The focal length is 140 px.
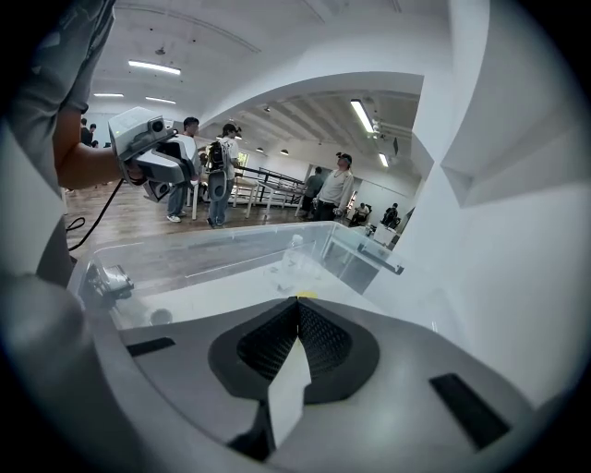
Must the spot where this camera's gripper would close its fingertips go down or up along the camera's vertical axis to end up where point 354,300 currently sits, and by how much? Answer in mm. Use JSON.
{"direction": "down", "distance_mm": 247}

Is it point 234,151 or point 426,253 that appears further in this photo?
point 234,151

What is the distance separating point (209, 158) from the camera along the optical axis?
165.2 centimetres

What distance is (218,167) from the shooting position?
5.761ft

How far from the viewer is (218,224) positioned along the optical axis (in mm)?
2289

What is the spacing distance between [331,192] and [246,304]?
2.145 meters

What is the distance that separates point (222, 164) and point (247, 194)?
7.140ft

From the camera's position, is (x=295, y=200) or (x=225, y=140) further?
(x=295, y=200)

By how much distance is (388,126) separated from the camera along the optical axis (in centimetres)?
205.0

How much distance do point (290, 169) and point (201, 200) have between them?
3318mm

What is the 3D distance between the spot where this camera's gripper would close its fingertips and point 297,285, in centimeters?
48.7

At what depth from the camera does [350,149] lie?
482.2 cm

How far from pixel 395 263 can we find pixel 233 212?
3.300m

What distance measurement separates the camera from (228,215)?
2832mm

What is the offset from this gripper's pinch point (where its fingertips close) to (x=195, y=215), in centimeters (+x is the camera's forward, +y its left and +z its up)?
(206.8, 184.4, 35.9)

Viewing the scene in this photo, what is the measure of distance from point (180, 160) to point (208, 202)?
11.926 feet

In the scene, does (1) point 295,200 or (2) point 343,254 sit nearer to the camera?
(2) point 343,254

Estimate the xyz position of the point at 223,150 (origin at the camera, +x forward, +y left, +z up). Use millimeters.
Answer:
(1643, 1032, 1146)

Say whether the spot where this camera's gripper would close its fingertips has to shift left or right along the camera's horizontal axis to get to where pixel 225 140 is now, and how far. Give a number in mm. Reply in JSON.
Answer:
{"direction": "left", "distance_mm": 1020}

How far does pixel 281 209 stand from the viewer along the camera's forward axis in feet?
15.312

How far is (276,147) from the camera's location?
501.0 centimetres

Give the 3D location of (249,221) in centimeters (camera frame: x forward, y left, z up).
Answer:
(294.7, 105.8, 25.0)

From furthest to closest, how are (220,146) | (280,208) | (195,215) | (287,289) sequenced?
(280,208) > (195,215) > (220,146) > (287,289)

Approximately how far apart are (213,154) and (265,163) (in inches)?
152.84

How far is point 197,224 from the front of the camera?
211.1 centimetres

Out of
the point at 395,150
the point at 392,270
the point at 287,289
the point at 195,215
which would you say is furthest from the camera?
the point at 395,150

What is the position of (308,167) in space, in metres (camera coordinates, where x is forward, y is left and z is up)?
(4.946, -0.392, 2.434)
